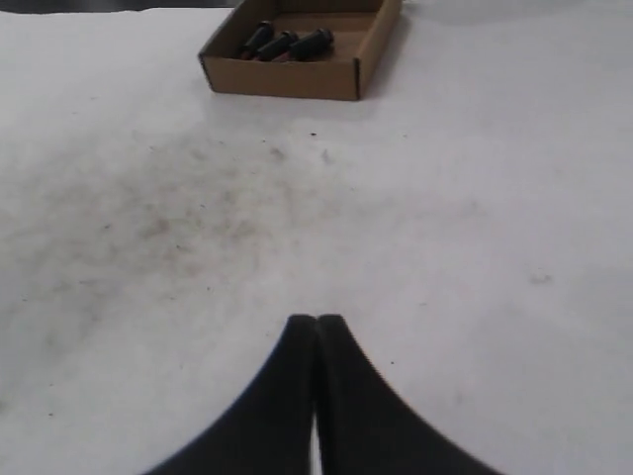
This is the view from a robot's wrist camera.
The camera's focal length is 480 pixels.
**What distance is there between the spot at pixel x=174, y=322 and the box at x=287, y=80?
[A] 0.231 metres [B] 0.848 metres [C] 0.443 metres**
A

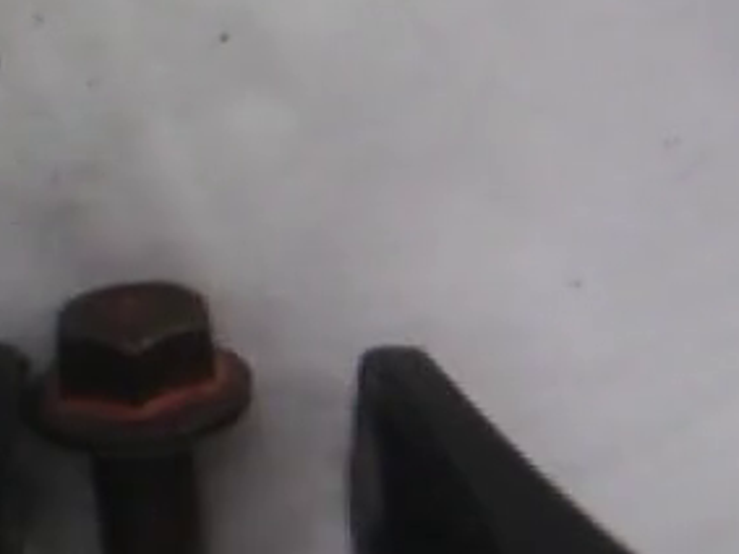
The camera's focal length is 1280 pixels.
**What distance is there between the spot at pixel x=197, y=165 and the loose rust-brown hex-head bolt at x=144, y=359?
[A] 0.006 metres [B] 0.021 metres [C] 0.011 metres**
B

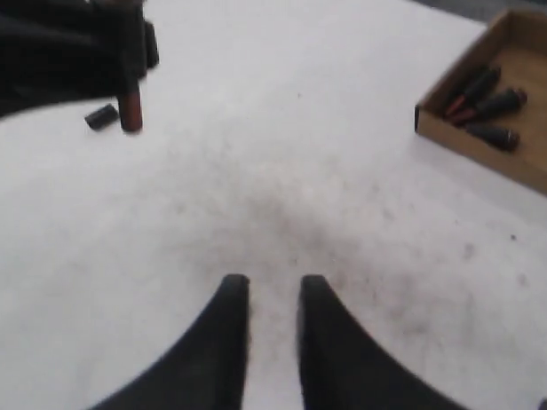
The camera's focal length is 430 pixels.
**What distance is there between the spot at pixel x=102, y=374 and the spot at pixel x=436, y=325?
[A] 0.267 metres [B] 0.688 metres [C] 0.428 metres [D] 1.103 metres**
A

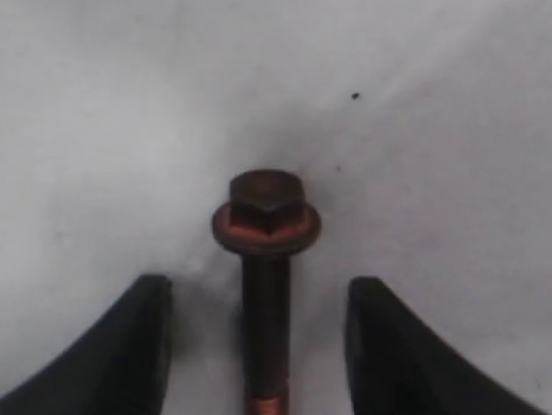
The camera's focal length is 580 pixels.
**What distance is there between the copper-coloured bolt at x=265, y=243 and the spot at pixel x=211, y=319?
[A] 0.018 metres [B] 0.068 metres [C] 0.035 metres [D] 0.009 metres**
C

